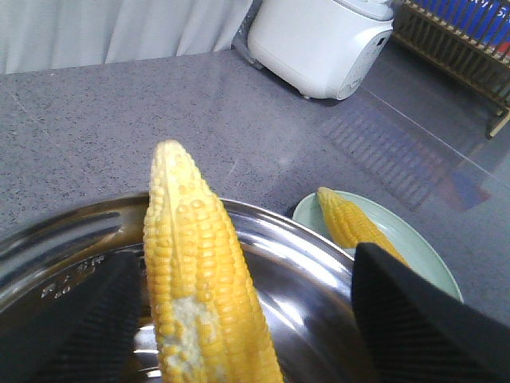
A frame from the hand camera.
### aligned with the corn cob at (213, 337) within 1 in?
No

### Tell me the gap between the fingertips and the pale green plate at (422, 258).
Around 15.7 in

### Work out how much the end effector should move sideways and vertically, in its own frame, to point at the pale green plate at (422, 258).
Right: 8.3 in, down: 7.3 in

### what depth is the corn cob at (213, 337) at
Around 5.8 in

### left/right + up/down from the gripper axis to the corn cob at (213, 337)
Left: 0.4 in, down: 1.5 in

